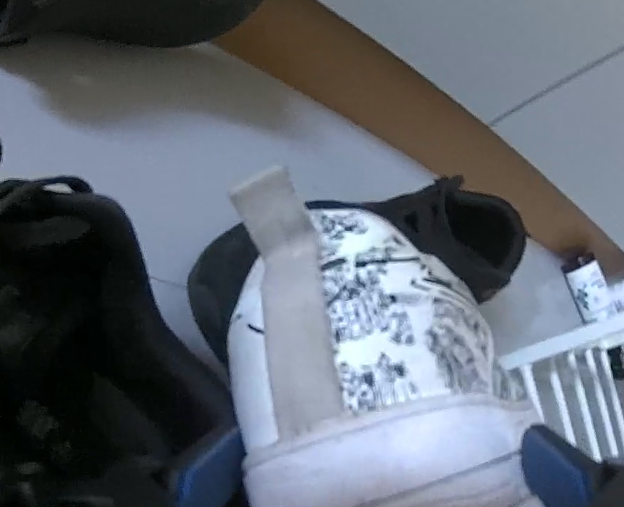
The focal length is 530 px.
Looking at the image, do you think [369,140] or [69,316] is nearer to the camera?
[69,316]

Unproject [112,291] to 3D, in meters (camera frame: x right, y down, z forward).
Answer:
(-0.074, 0.012, 0.183)

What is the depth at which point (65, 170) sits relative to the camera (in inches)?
11.19

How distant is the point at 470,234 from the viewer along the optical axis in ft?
1.331

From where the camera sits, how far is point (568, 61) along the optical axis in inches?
15.68

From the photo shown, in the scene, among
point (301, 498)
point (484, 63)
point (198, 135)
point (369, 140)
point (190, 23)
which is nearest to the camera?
point (301, 498)

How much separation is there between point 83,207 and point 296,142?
0.280 metres

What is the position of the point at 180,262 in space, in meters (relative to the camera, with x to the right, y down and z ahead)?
(-0.080, 0.004, 0.314)

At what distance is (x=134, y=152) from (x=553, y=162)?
42.5cm

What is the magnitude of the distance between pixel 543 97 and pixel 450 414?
41.0 cm

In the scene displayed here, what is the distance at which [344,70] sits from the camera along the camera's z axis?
1.406 feet

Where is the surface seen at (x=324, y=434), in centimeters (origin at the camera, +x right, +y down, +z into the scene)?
(0.2, 4.3, 12.1)

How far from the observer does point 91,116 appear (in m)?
0.310

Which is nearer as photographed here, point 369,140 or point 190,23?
point 190,23

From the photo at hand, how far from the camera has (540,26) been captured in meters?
0.369

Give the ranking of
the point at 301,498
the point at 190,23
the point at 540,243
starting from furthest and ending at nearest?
1. the point at 540,243
2. the point at 190,23
3. the point at 301,498

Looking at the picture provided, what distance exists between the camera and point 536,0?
347 millimetres

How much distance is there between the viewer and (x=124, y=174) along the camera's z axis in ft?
1.020

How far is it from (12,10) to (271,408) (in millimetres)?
240

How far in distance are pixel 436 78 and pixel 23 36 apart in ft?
1.067

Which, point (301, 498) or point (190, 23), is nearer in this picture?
point (301, 498)

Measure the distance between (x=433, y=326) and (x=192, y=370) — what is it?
102 millimetres

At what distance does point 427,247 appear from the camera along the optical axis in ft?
1.052
